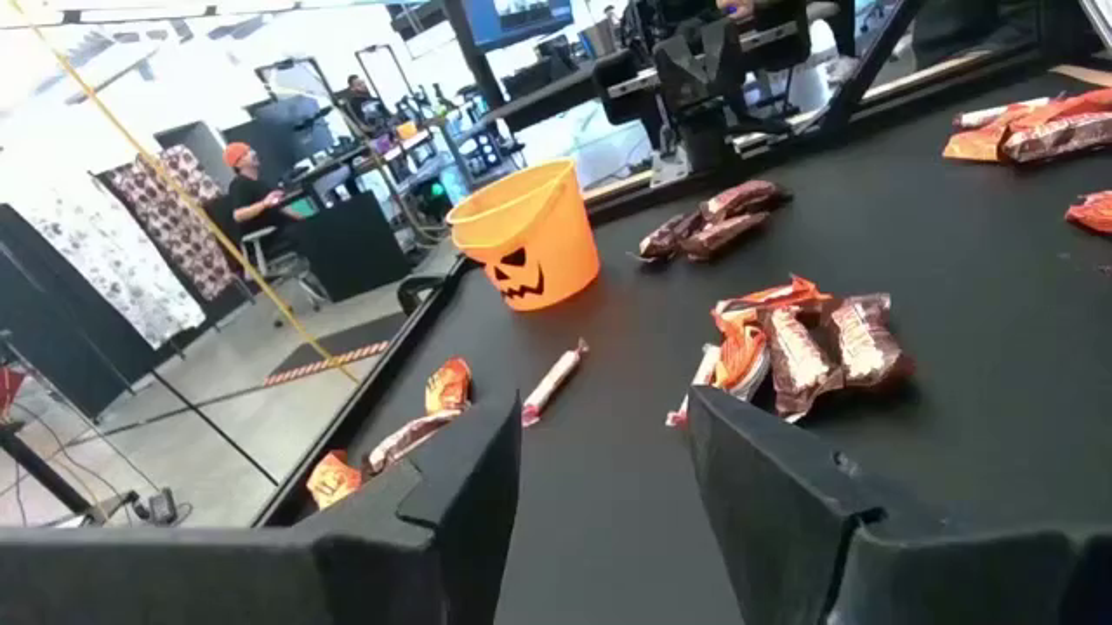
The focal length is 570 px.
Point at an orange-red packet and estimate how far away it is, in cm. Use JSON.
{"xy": [334, 478], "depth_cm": 42.2}
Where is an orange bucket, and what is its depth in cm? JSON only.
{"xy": [518, 224], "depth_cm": 53.2}
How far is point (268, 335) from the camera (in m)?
4.617
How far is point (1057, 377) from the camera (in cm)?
26.2
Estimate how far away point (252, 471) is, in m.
2.618
